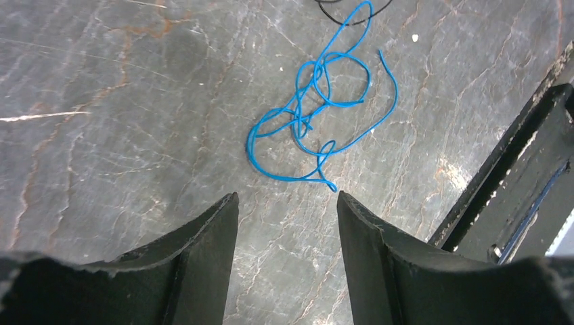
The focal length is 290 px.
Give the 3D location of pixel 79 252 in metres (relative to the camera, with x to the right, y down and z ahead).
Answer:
(-0.143, 0.061, 0.195)

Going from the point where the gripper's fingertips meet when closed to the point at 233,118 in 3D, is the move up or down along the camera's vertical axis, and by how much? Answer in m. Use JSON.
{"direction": "up", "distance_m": 0.053}

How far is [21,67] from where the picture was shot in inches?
7.07

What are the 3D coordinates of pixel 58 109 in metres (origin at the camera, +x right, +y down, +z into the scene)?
(-0.151, -0.035, 0.187)

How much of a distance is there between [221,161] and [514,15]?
345 mm

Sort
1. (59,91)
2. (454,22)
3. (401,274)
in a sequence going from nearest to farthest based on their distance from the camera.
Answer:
1. (401,274)
2. (59,91)
3. (454,22)

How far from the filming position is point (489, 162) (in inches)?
12.35

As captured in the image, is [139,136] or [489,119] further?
[489,119]

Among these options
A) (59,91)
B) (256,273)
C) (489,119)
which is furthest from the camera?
(489,119)

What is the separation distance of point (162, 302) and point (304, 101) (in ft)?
0.656

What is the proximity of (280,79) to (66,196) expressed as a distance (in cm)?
17.1

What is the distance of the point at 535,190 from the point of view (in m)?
0.334

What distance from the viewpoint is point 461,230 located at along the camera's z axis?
0.306m

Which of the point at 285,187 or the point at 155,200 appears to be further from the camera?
the point at 285,187

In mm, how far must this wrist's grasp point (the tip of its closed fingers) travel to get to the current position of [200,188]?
95

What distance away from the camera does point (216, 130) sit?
0.719ft

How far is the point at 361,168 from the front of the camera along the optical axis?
261 millimetres

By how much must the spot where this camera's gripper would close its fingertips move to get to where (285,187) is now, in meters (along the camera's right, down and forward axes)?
(-0.002, 0.001, 0.090)

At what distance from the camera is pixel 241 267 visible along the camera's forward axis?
231 mm

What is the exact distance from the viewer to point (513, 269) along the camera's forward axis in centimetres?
3.7

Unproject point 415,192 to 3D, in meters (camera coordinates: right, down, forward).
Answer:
(0.120, 0.029, 0.282)

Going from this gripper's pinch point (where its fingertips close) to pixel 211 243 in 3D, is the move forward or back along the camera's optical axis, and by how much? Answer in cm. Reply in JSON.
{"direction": "back", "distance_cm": 5.4}

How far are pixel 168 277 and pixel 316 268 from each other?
20.7 centimetres

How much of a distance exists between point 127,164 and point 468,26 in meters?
0.335

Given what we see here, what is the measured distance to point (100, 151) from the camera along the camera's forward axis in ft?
0.642

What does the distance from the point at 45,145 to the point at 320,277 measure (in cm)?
22.5

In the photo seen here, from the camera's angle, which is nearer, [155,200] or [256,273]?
[155,200]
